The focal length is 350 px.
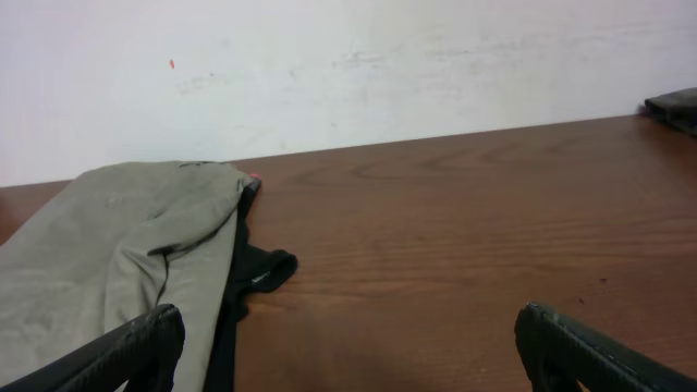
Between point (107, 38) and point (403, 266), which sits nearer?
point (403, 266)

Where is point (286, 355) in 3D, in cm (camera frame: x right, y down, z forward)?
(-5.1, 12.6, 27.8)

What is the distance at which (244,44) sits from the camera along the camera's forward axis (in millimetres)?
526

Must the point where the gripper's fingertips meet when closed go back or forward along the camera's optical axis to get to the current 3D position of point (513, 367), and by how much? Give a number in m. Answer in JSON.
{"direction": "forward", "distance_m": 0.159}

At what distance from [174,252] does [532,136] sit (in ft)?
1.861

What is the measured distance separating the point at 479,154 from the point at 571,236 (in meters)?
0.219

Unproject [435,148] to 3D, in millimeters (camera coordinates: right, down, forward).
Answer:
(139, -79, 589)

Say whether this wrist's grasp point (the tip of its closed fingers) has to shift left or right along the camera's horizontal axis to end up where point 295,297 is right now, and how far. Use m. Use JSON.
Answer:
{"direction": "left", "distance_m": 0.051}

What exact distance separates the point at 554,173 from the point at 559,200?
72 millimetres

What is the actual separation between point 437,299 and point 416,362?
6.5 cm

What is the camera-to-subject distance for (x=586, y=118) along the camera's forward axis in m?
0.644

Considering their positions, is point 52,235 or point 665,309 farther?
point 52,235

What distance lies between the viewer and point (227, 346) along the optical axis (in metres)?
0.280

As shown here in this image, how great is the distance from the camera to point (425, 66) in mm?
570

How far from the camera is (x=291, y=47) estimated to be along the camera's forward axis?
53.5cm

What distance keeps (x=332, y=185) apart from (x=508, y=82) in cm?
35.3

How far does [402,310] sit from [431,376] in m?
0.063

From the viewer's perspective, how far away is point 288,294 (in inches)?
13.14

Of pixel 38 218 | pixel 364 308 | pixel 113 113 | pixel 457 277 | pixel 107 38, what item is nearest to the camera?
pixel 364 308

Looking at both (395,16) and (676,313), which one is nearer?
(676,313)

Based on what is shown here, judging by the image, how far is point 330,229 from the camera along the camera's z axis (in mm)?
417

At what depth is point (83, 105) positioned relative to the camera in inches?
21.55

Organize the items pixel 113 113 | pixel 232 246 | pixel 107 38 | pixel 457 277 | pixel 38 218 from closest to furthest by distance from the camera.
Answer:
pixel 457 277 → pixel 232 246 → pixel 38 218 → pixel 107 38 → pixel 113 113

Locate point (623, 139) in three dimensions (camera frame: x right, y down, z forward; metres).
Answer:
(0.438, -0.091, 0.564)

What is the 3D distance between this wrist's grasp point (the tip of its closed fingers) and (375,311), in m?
0.224

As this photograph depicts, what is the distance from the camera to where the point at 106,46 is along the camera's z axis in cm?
50.9

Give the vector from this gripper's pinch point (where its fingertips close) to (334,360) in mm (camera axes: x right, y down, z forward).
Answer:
(-12, 92, 175)
